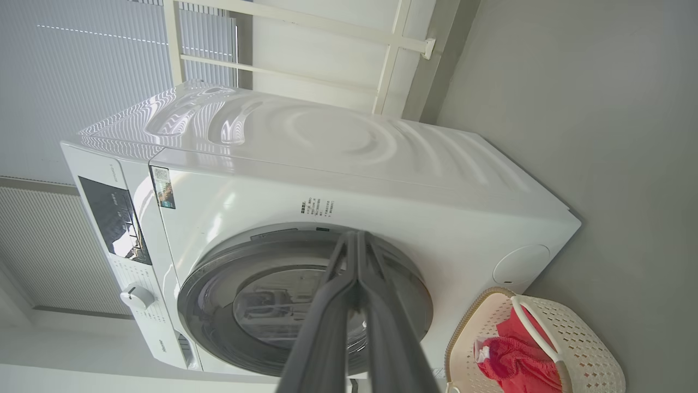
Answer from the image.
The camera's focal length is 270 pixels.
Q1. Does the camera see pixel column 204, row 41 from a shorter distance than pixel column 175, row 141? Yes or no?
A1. no

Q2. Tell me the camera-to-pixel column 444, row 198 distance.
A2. Estimated at 0.412 m.

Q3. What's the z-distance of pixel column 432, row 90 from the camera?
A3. Roughly 1.057 m from the viewpoint.

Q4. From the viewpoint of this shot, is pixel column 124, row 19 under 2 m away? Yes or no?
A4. yes

